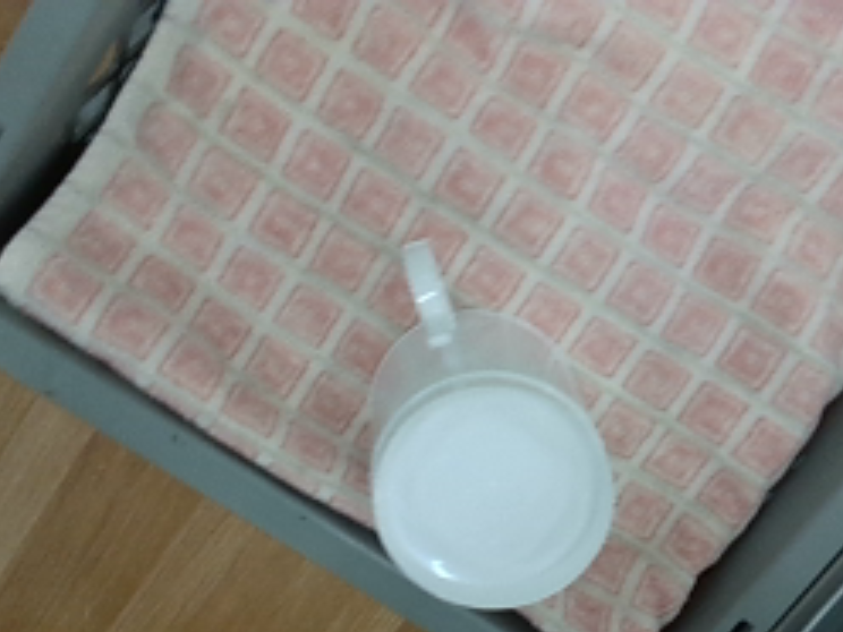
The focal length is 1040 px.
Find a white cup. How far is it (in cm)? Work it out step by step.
Position in the image: (491, 467)
Edge pixels: (375, 424), (589, 424)
Span in the image = 589 - 375 = 214 px
True span ≈ 5.9 cm
Depth = focal length × true span / span in the image = 1040 × 5.9 / 214 = 28.7 cm
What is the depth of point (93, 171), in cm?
33.2
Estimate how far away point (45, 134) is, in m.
0.319
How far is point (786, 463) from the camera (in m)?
0.359
